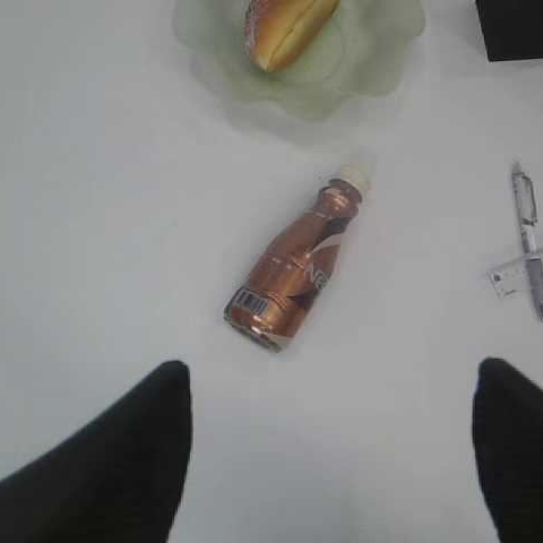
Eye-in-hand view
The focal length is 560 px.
Which way to the bread from the tool tip, left or right? Answer: left
How far to go forward till I'm level with the bread? Round it. Answer: approx. 41 cm
